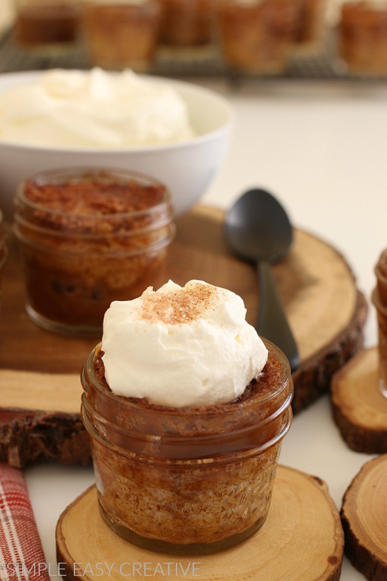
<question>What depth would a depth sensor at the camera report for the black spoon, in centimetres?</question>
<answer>62.7 cm</answer>
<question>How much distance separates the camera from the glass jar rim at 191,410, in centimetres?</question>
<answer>39.1 cm</answer>
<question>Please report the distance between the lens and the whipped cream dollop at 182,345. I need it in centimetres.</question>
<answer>39.8 cm</answer>
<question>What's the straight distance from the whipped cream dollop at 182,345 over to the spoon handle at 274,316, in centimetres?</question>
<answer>14.3 cm</answer>
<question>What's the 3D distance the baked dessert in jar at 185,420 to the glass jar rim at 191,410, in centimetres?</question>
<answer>0.4 cm</answer>
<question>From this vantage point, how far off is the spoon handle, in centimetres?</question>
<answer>53.5 cm</answer>
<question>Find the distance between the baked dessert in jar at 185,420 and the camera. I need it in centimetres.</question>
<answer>38.9 cm</answer>
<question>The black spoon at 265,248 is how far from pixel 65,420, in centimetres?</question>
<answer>19.3 cm</answer>
